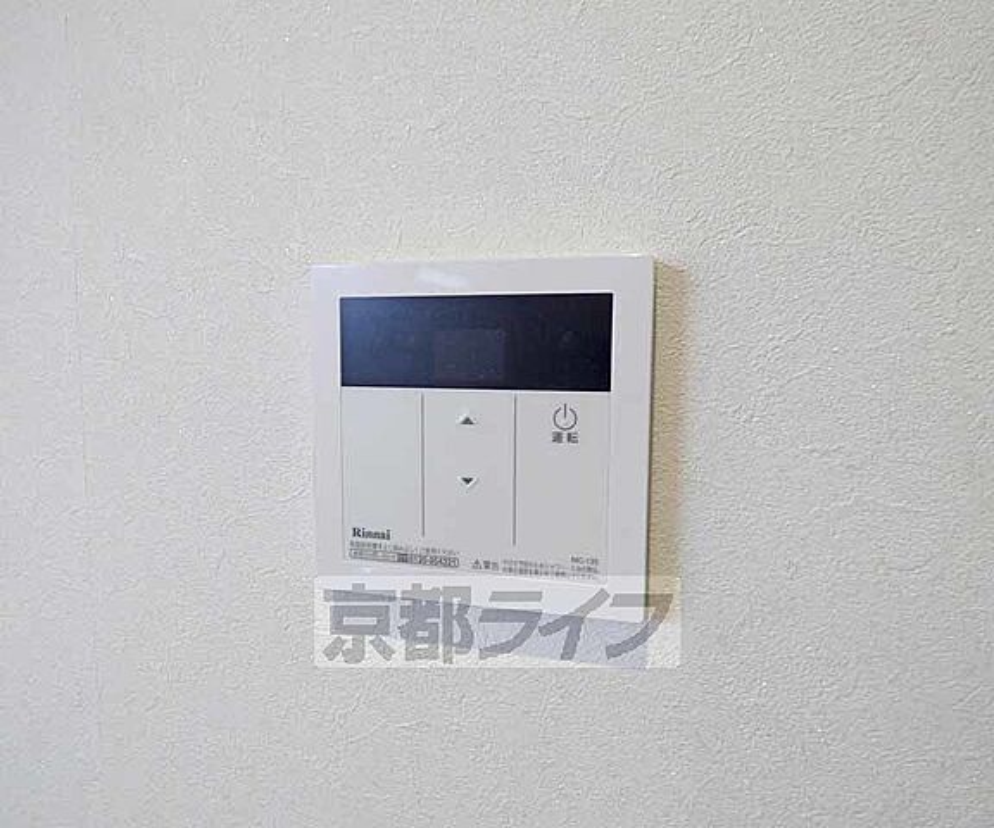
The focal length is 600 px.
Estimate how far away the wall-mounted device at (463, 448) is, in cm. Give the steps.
Edges: (314, 428), (650, 428)
Physical size: about 12.2 cm
Size in pixels = 650 - 314 = 336 px
Distance from the camera = focal length * physical size / size in pixels = 600 * 12.2 / 336 = 21.8 cm
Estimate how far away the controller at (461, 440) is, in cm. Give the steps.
Edges: (315, 415), (652, 415)
Physical size: about 12.2 cm
Size in pixels = 652 - 315 = 337 px
Distance from the camera = focal length * physical size / size in pixels = 600 * 12.2 / 337 = 21.7 cm
